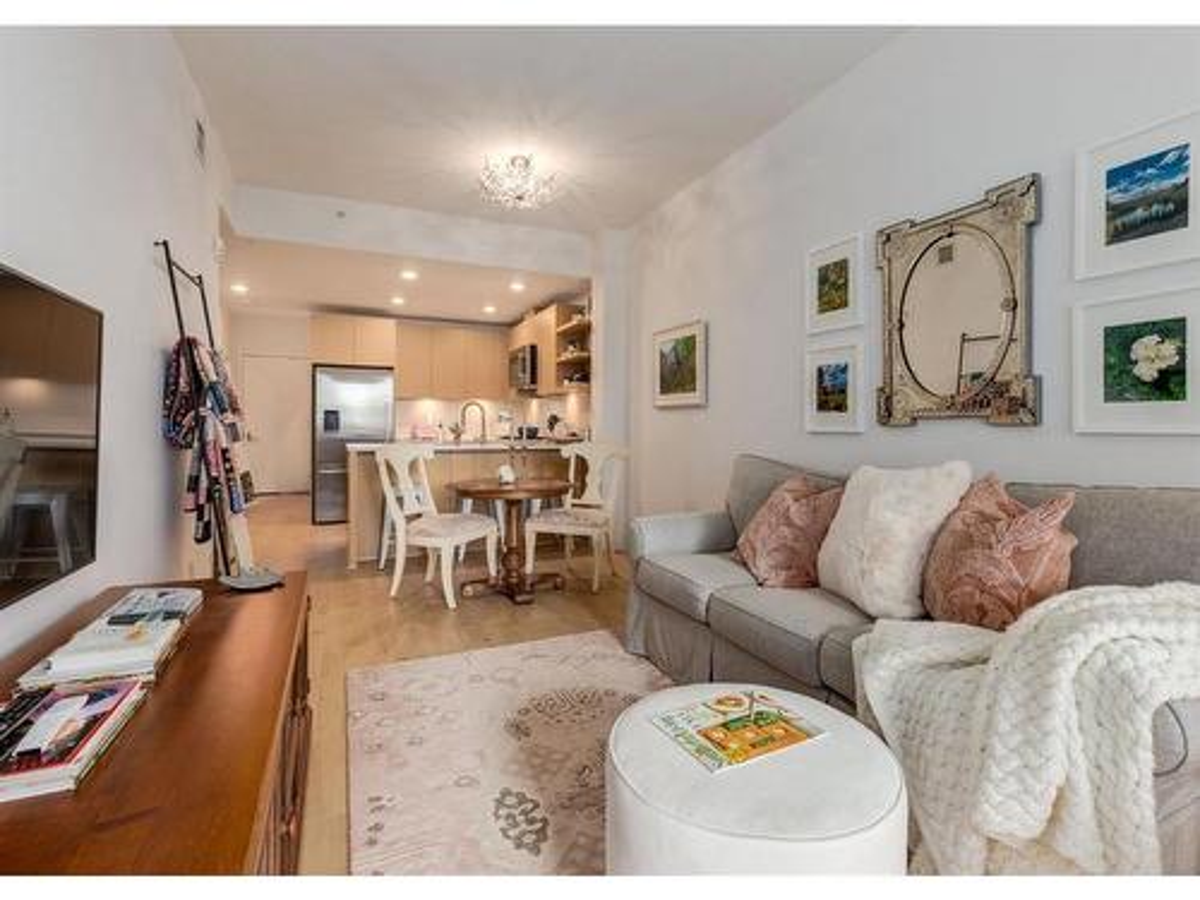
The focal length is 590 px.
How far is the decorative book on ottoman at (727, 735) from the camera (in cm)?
122.9
